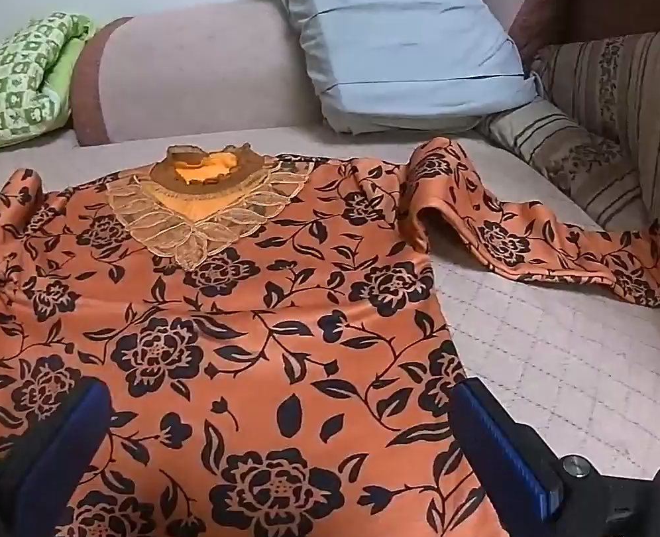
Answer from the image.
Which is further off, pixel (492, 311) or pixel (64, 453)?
pixel (492, 311)
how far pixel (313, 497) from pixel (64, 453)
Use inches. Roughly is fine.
approximately 7 inches
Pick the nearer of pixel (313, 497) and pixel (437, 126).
pixel (313, 497)
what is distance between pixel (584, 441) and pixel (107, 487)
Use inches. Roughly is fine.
approximately 12 inches
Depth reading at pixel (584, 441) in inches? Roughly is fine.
approximately 9 inches
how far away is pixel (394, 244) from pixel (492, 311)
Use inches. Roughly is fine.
approximately 5 inches
